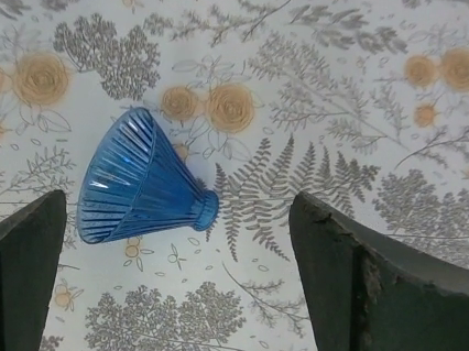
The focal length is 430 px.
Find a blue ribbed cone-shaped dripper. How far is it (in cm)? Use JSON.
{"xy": [139, 189], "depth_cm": 27.1}
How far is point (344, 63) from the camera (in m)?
0.364
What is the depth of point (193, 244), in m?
0.333
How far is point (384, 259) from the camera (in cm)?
8.8
